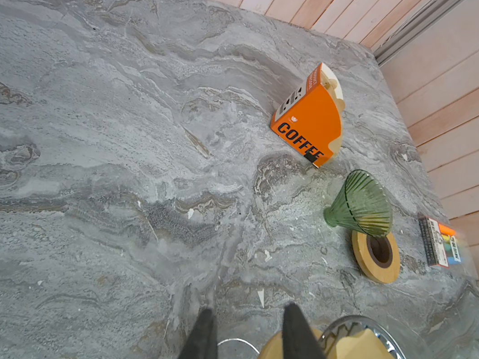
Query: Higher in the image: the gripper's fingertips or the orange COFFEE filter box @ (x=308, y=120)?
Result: the orange COFFEE filter box @ (x=308, y=120)
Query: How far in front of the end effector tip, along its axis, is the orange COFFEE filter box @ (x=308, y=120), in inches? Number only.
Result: 15.0
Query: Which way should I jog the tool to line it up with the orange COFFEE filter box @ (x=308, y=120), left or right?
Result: right
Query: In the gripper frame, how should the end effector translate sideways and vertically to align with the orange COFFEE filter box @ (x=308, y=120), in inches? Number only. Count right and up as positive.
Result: [3.8, -3.5]
